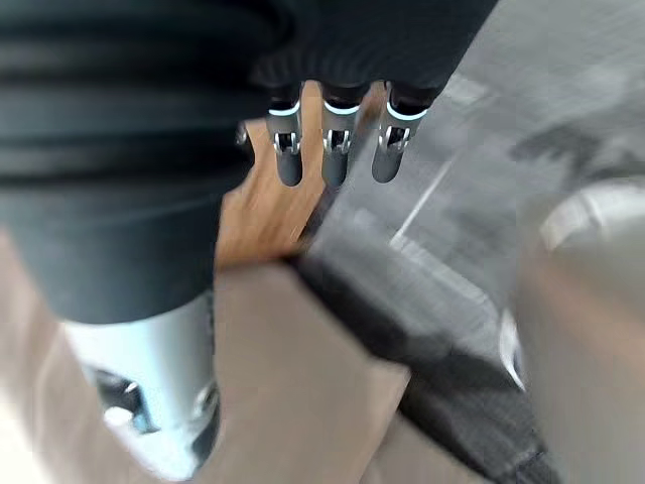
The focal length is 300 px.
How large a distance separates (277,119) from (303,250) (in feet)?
2.496

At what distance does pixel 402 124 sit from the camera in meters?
0.130

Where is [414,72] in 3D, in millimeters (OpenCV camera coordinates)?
(23, -42, 70)

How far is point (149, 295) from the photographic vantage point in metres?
0.064

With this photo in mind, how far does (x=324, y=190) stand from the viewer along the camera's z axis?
2.750ft

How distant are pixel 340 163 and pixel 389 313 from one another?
67.2 cm

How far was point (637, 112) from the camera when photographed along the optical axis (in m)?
0.487

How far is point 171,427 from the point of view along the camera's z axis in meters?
0.077

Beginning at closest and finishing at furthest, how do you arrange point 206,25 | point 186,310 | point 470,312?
point 206,25 < point 186,310 < point 470,312

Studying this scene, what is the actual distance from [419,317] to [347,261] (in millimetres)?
232

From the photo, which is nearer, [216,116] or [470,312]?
[216,116]

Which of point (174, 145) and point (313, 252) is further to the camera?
point (313, 252)

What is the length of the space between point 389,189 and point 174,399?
729 millimetres

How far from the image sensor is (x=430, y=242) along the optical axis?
0.710 metres

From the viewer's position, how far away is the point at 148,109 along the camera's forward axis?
45mm

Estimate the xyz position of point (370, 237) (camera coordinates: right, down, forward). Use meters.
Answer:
(0.145, -0.043, 0.788)

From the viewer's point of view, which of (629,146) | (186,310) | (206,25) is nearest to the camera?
(206,25)

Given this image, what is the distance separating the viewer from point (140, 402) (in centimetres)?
7.2

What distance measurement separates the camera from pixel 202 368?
0.080 m

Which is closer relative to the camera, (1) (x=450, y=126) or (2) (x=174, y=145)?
(2) (x=174, y=145)

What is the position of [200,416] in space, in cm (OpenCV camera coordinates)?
(-3.3, 4.7, 8.8)

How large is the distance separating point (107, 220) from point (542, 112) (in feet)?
2.383

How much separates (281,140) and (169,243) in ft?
0.360
